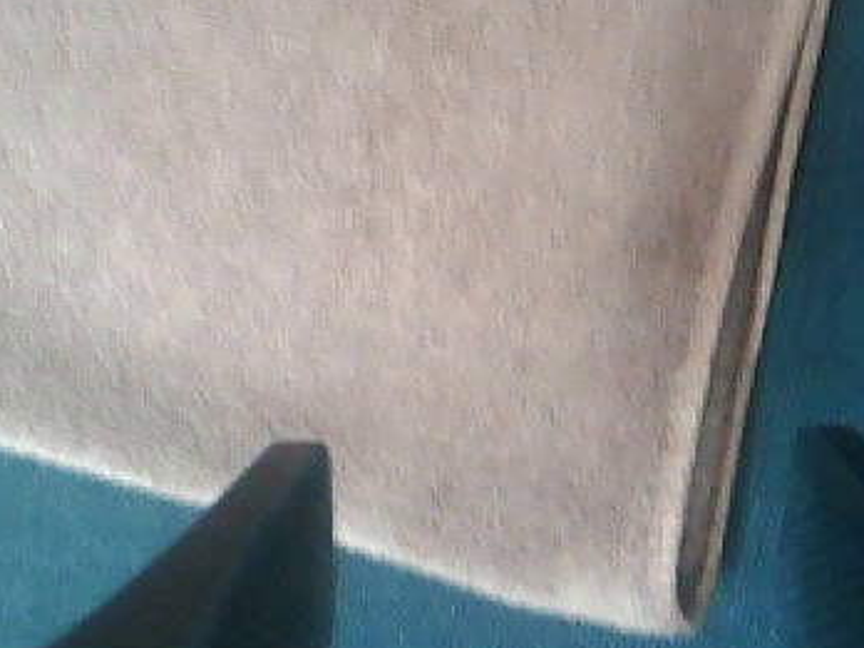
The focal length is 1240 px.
What would it take, sideways and vertically, for the arm to point at the towel near (281, 43)?
=> 40 millimetres left / 27 millimetres up.
What's the approach-axis offset to the towel near (281, 43) from the fingertips?
=> Around 90 millimetres.
